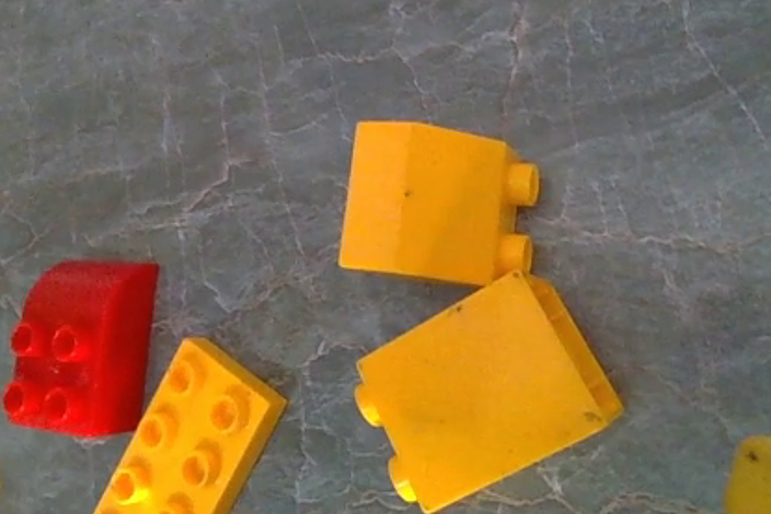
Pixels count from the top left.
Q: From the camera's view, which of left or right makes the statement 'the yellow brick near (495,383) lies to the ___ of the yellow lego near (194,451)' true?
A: right
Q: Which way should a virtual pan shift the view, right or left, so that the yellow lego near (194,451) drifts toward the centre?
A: left
